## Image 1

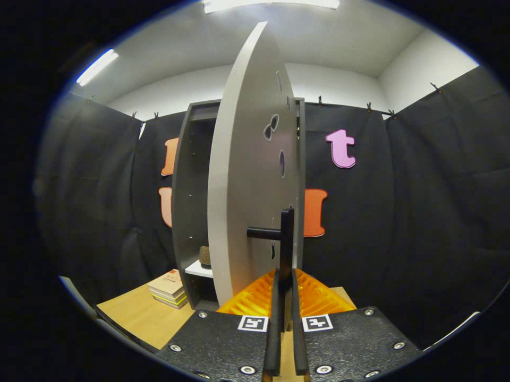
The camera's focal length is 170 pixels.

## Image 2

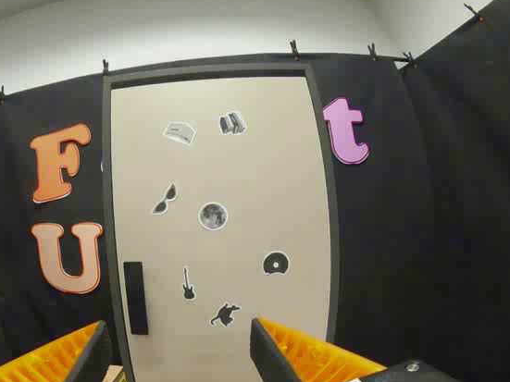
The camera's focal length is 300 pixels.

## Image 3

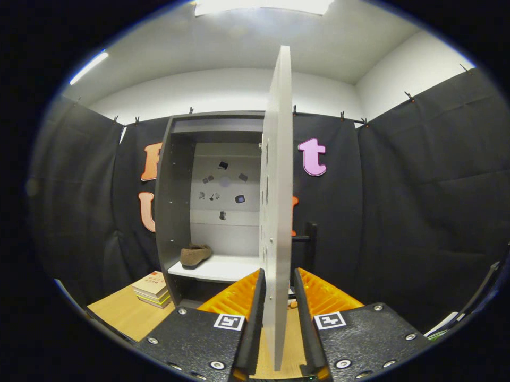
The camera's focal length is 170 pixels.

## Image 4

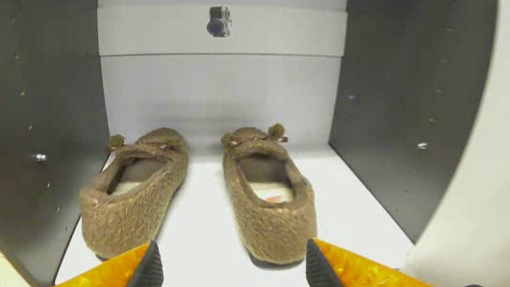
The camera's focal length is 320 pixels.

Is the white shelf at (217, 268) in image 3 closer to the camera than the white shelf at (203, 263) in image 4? No.
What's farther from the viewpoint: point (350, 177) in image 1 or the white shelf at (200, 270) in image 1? Point (350, 177) in image 1.
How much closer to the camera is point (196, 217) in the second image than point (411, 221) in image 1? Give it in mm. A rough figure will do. 169 millimeters.
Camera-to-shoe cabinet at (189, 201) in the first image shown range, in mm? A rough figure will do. 569 millimeters.
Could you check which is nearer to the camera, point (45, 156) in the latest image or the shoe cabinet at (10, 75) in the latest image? The shoe cabinet at (10, 75) in the latest image.
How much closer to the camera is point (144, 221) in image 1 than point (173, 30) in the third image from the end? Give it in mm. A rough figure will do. 205 millimeters.
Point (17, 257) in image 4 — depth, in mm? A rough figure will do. 171 millimeters.
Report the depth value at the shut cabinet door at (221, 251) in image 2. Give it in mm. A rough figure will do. 445 millimeters.
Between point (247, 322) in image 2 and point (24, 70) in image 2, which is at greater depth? Point (24, 70) in image 2.
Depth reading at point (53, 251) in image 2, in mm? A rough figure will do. 857 millimeters.
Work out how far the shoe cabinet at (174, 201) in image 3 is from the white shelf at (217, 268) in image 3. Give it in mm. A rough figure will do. 333 millimeters.
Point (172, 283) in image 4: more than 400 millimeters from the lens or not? No.
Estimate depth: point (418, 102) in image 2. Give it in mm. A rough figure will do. 1007 millimeters.
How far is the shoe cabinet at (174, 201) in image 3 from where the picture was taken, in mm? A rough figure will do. 627 millimeters.
